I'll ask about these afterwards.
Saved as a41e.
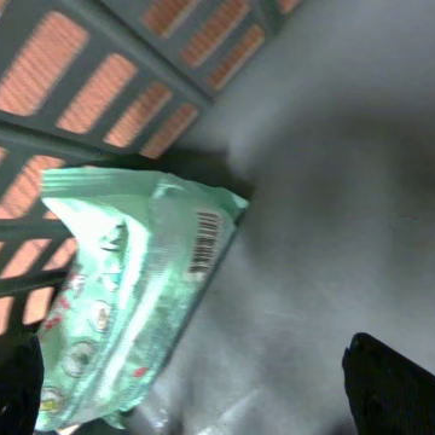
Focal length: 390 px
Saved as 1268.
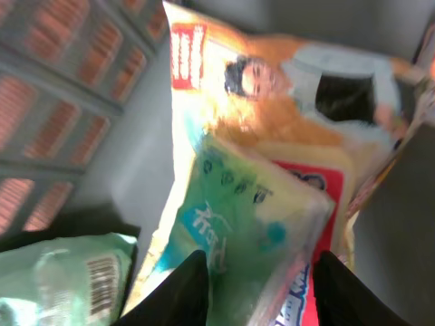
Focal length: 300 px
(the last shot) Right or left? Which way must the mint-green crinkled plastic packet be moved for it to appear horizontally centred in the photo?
Right.
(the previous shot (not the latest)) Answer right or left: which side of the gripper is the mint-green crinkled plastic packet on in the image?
Left.
